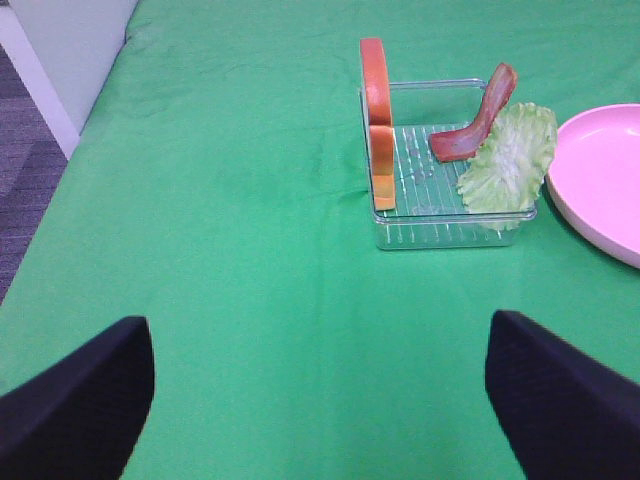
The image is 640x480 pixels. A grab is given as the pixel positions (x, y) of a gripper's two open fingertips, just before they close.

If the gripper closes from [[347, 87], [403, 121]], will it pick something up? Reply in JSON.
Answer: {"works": false, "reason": "off_balance"}

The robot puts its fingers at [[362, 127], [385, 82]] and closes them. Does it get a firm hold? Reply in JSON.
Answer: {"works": false, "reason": "finger_hits_object"}

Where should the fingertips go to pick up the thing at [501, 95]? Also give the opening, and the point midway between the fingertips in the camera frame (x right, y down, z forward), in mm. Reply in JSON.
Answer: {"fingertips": [[335, 105], [413, 101]], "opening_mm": 63, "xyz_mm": [46, -93, 400]}

